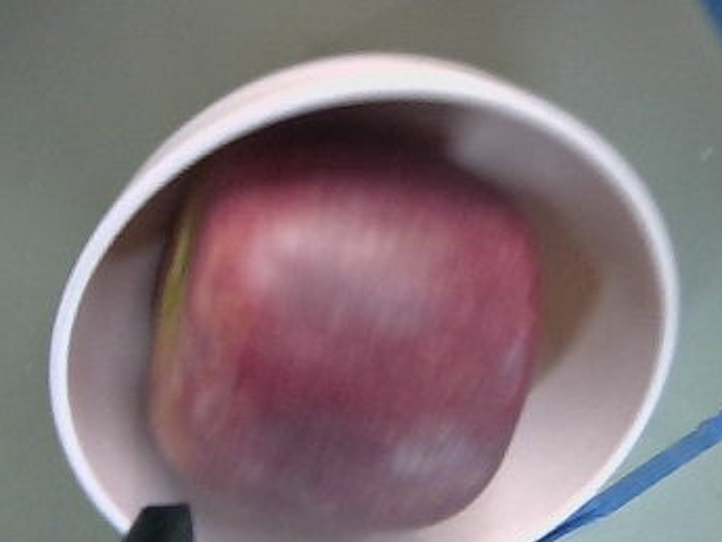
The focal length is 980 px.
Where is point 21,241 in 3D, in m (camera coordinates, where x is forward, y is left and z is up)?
(0.222, 0.075, 0.006)

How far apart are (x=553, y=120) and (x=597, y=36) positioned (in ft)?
0.116

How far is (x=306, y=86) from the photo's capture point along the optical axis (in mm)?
181

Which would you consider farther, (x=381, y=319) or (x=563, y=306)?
(x=563, y=306)

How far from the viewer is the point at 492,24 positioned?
0.684ft

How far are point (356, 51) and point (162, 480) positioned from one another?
9.8cm

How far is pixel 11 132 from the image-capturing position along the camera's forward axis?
0.209 m

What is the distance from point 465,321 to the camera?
179 mm

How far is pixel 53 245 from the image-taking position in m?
0.224

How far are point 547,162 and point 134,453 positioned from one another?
10.1 cm

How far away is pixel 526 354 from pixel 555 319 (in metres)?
0.034

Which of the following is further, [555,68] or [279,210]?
[555,68]

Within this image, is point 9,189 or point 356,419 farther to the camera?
point 9,189

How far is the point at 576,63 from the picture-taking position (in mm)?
216

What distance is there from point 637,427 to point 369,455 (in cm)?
6.0

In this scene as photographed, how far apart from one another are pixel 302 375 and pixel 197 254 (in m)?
0.029

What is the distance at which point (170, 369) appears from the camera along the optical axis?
0.584 ft

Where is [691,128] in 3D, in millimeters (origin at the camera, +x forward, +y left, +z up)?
(227, -78, 34)

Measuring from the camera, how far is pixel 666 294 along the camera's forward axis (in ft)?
0.624

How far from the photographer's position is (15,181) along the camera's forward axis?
8.45 inches

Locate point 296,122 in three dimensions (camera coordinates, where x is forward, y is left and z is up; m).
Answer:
(0.190, 0.012, 0.029)
